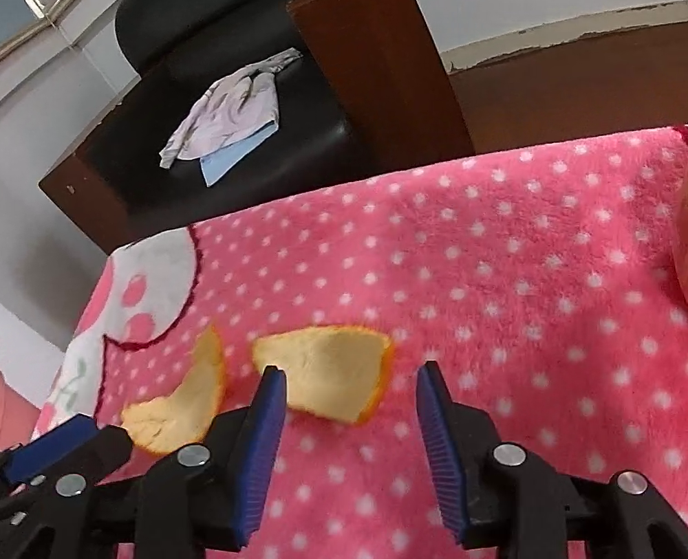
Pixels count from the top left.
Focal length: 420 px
Pixel (388, 253) is it farther from camera than pixel (100, 9)? Return a boolean.
false
the depth at pixel (9, 120)? Answer in centimetres. Reply in plain English.
The image puts pixel (9, 120) at a depth of 98.6 cm.
What is the depth value of pixel (457, 36)? Answer in centimetres. Reply in plain English.
The camera's distance to pixel (457, 36) comes out to 120.0 cm.
Seen from the camera, which is farther off, pixel (519, 517) or pixel (237, 302)? Reply in plain English.
Between pixel (519, 517) and pixel (237, 302), the greater distance from the camera belongs to pixel (237, 302).
depth of pixel (572, 125)
Answer in centimetres. Reply in plain English.
The depth of pixel (572, 125) is 91.4 cm.
Distance, pixel (388, 253) to pixel (100, 9)? Answer in centimetres. Reply in plain English.
Measured in 3D, the distance from pixel (388, 253) to pixel (100, 9) is 156.5 cm.
